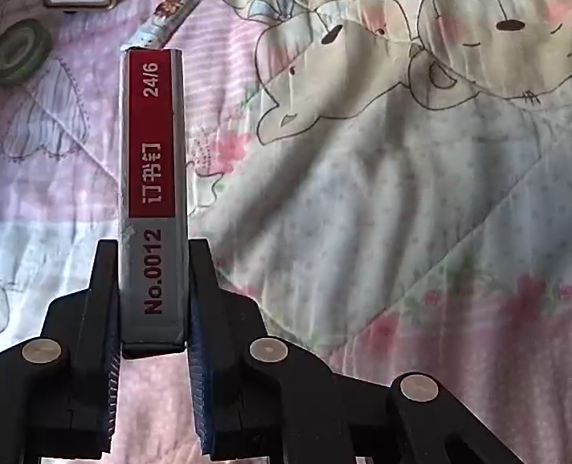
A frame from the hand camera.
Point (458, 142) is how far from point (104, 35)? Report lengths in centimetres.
Around 20 cm.
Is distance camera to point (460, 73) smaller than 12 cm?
No.
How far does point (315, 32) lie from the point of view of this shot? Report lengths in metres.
Around 0.22 m.
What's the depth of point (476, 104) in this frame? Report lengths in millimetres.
Around 188 mm.
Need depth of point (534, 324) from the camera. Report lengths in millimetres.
Around 160 mm.
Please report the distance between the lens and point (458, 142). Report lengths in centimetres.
Around 19 cm.
